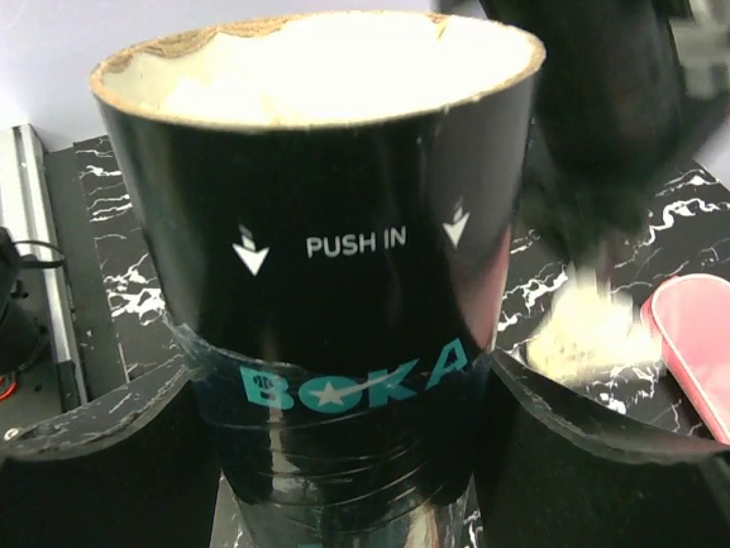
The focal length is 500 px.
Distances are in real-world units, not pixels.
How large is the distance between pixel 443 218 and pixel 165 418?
5.8 centimetres

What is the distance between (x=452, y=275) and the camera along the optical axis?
0.075 m

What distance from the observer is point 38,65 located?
548 mm

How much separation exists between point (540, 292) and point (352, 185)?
0.480 metres

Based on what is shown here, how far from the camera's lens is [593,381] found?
1.492 ft

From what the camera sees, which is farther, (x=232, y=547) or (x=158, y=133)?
(x=232, y=547)

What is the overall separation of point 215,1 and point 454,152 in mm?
620

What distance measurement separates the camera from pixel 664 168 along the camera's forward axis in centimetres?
21.5

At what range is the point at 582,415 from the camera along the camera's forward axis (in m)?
0.080

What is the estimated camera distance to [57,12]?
0.516 m

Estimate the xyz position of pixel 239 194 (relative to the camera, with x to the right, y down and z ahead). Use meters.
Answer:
(-0.016, -0.010, 0.062)

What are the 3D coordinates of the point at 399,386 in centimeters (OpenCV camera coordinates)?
(0.6, 1.9, 8.2)

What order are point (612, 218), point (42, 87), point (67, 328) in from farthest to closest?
point (42, 87), point (67, 328), point (612, 218)

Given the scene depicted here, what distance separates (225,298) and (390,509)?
0.186 feet

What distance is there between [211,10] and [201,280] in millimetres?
614

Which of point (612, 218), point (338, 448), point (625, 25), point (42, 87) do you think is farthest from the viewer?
point (42, 87)

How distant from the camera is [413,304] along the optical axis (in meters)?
0.074

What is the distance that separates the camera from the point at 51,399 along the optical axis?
1.339 ft

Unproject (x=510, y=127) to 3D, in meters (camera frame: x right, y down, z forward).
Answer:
(0.020, -0.020, 0.068)

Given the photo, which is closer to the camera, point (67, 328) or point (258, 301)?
point (258, 301)

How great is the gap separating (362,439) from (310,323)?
0.085 feet

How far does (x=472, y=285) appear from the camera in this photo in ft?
0.259

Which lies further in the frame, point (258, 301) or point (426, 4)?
point (426, 4)
